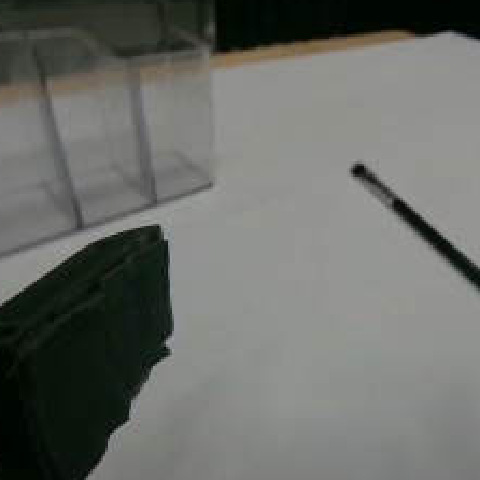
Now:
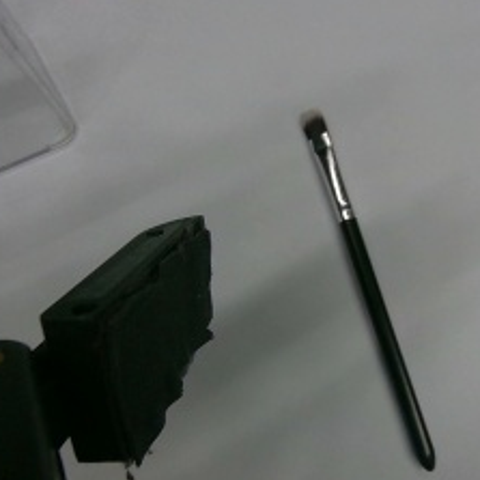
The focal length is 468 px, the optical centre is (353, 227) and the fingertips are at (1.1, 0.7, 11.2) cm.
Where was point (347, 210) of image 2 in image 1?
[392, 197]
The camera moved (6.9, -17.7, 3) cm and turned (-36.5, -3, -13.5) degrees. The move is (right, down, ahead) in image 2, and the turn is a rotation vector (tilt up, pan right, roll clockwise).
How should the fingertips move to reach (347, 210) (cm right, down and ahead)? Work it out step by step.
Match in image 1: (392, 197)
Lens distortion: small
With the camera's turn undone = (392, 197) rotated by (36.5, 3, 13.5) degrees = (484, -147)
Disparity in y = -147 - 210 = -357 px
Pixels from centre = -147 - 227 = -374 px
Depth = (focal length * move down - pixels from centre * move ahead) / disparity = (468 * (-17.7) - (-374) * 3) / (-357) = (-8283.6 - (-1122)) / (-357) = -7161.6 / (-357) = 20.1 cm
Right of the camera = (x - centre x) * depth / focal length = (347 - 353) * 20.1 / 468 = -0.3 cm
Down from the camera = (y - centre y) * depth / focal length = (210 - 227) * 20.1 / 468 = -0.7 cm
From the fingertips = (right, down, depth) - fingertips = (-0.3, -0.7, 20.1) - (1.1, 0.7, 11.2) = (-1.4, -1.4, 8.9) cm
Between the fingers? no
